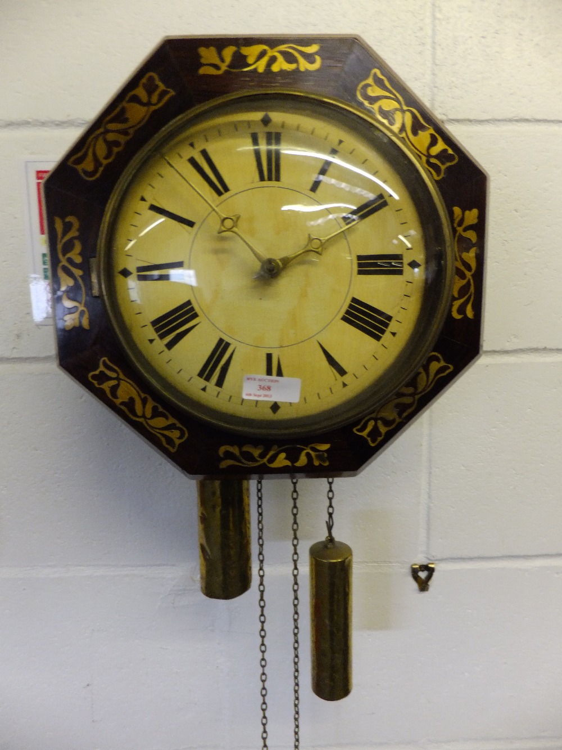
Prompt: how far away is the brass bezel at (274, 423) from the octagonal wooden frame at (154, 111)
Reply in plain English.
Response: The brass bezel at (274, 423) lies at a distance from the octagonal wooden frame at (154, 111) of about 28.5 cm.

Prompt: Pick the nearer of the brass bezel at (274, 423) and the spot at pixel (413, 587). Reply in plain English.
Response: Of the brass bezel at (274, 423) and the spot at pixel (413, 587), the one in front from the camera's view is the brass bezel at (274, 423).

Prompt: Which is the closer of the two, the octagonal wall clock at (270, 283) or the spot at pixel (534, 500)? Reply in plain English.
Response: Of the octagonal wall clock at (270, 283) and the spot at pixel (534, 500), the camera is closer to the octagonal wall clock at (270, 283).

